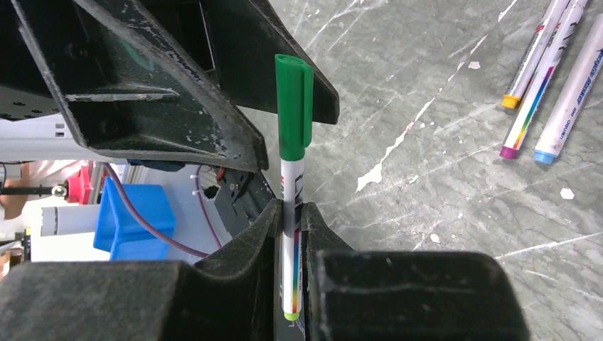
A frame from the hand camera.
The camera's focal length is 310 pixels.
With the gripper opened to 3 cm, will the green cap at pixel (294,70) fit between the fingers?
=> yes
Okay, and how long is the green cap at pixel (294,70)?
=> ~4.1 cm
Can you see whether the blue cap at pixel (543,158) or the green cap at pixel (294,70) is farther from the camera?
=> the blue cap
